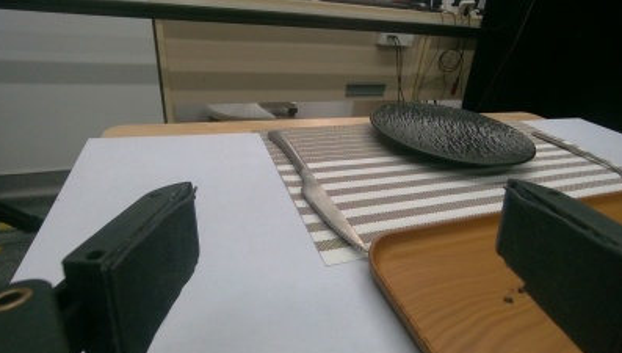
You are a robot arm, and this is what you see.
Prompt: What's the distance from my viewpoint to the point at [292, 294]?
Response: Its depth is about 21.2cm.

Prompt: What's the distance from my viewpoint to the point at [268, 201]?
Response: Its depth is about 29.8cm.

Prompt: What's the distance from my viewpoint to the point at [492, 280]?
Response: Its depth is about 23.3cm.

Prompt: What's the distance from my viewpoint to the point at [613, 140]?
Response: Its depth is about 54.0cm.

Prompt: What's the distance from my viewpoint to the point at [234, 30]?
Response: Its depth is about 131.4cm.

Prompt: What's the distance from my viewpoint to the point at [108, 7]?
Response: Its depth is about 88.4cm.

